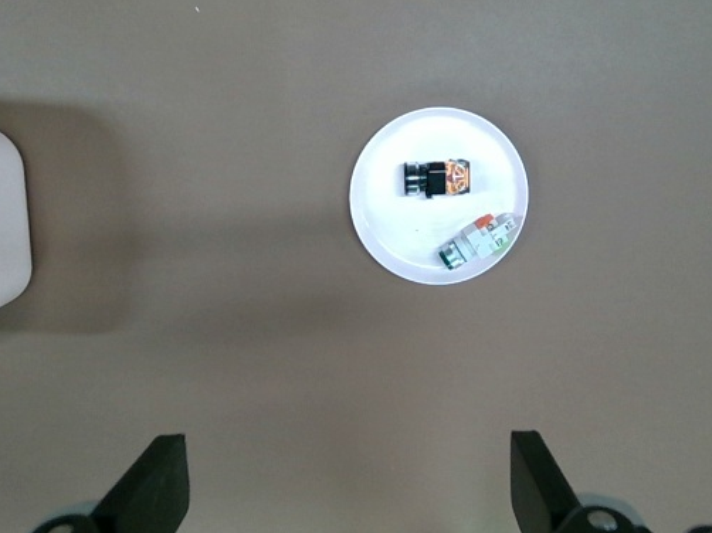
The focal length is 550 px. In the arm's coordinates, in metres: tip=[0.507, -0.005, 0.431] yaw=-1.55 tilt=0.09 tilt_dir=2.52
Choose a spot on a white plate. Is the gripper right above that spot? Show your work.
White plate: pixel (402, 227)
Spot straight below the gripper: (393, 221)
Error right in the image ≈ 0.009 m
Error up in the image ≈ -0.007 m
Image right, in the arm's axes = (cos(yaw), sin(yaw)) = (cos(-1.55), sin(-1.55)) = (0.021, -1.000)
Image up, in the arm's axes = (-sin(yaw), cos(yaw)) = (1.000, 0.021)
Move = error right × image right + error up × image up = 0.009 × (0.021, -1.000) + (-0.007) × (1.000, 0.021) = (-0.007, -0.009) m
Goal = tip + move = (0.507, -0.005) + (-0.007, -0.009) = (0.500, -0.014) m
Distance to move = √((-0.007)² + (-0.009)²) = 0.011 m
Lined up (within 0.02 m)? 0.011 < 0.02, so yes
